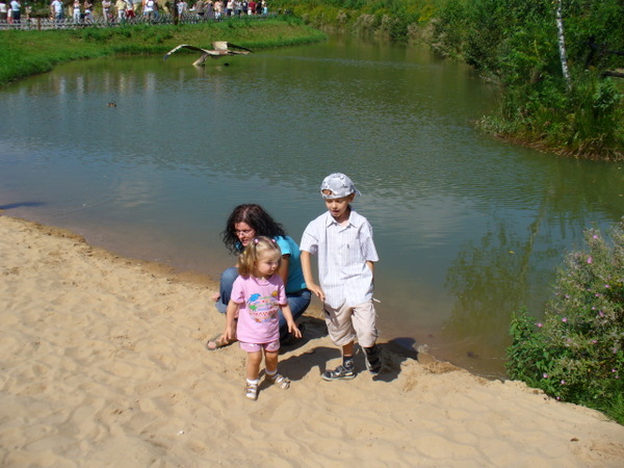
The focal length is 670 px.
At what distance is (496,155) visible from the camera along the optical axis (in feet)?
45.7

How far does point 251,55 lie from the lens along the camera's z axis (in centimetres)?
3519

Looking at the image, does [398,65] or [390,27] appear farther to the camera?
[390,27]

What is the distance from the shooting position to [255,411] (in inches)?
183

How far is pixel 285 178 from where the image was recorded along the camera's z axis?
11.7 m

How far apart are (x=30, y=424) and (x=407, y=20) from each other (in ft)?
173

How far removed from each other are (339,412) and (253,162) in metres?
8.49

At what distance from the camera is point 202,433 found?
4309mm

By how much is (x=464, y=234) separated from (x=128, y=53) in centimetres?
2811

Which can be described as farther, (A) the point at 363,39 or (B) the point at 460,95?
(A) the point at 363,39

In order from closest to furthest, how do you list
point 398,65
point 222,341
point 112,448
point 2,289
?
point 112,448
point 222,341
point 2,289
point 398,65

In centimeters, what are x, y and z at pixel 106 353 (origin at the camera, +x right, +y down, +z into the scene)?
(-164, 95, 530)

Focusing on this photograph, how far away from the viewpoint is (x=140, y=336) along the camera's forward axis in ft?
18.6

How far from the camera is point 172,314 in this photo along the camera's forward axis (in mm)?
6262

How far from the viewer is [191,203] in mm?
10289

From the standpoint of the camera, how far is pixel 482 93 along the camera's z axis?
75.6 ft

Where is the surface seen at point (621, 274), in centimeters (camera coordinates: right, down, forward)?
(225, 29, 484)

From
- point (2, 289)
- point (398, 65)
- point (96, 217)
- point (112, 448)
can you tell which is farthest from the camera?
point (398, 65)

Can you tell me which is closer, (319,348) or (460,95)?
(319,348)

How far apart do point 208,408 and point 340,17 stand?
211 feet

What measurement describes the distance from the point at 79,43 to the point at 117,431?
3176 centimetres

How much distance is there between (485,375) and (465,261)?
2.75 metres

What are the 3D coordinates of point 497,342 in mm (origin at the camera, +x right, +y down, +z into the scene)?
(1809, 1059, 6480)
